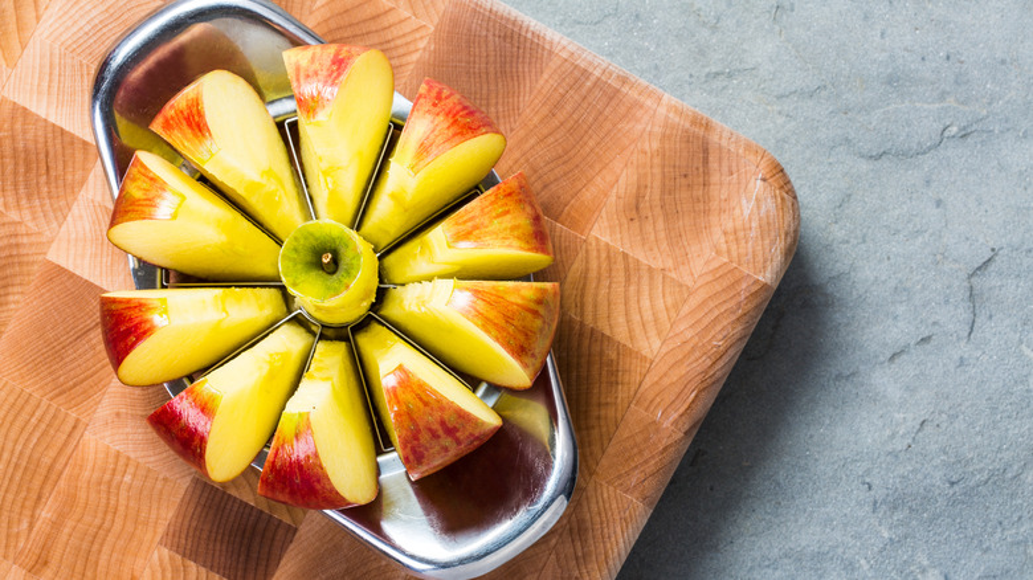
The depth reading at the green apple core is 13 inches.
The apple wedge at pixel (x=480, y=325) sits 13 inches from the camera.
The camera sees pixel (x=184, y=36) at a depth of 15 inches.
